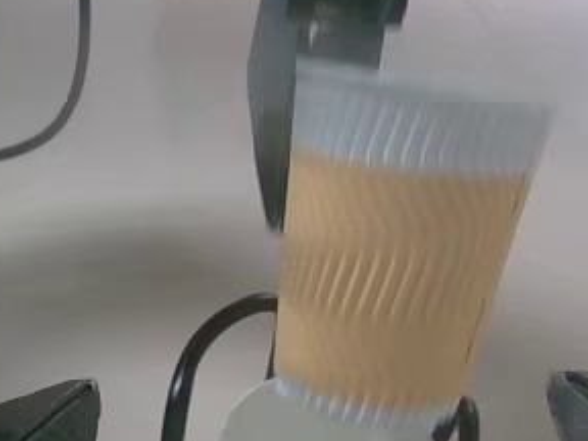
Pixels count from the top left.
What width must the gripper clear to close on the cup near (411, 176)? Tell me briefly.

The cup near (411, 176): about 0.051 metres.

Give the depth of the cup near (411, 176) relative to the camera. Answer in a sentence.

Its depth is about 0.168 metres.

